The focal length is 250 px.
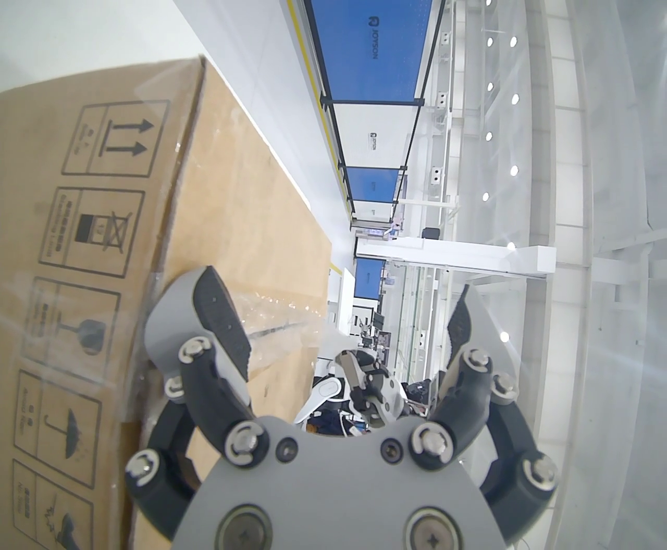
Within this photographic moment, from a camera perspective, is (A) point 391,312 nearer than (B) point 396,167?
No

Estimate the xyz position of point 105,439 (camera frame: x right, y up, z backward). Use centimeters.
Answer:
(-8.2, -5.7, -8.0)

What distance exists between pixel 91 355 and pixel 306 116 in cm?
280.9

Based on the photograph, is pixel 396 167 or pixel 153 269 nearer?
pixel 153 269

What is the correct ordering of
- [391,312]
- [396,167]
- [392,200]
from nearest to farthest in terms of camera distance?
1. [396,167]
2. [392,200]
3. [391,312]

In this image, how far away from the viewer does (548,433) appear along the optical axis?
4.19 metres

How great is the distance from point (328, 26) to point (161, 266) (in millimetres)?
2748

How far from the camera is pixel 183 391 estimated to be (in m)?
0.07

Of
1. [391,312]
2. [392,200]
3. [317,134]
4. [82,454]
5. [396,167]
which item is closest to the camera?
[82,454]

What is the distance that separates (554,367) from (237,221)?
19.642ft

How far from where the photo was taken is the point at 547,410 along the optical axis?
424.0 centimetres

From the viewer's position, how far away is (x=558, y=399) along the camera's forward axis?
4.22 m

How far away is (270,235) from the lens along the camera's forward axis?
17.1 centimetres

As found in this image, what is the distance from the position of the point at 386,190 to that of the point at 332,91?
241.5 cm

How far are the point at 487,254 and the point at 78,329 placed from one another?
5.83 metres

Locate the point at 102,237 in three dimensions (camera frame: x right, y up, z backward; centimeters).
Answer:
(-9.0, 1.4, -9.0)

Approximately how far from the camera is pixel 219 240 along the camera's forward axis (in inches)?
4.70

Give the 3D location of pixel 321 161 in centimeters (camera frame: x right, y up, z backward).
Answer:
(-22.9, 143.6, -310.3)

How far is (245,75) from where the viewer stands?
4.540ft

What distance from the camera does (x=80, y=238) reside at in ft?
0.30

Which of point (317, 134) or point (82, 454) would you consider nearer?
point (82, 454)

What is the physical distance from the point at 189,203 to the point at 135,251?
0.088ft

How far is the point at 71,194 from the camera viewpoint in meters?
0.09
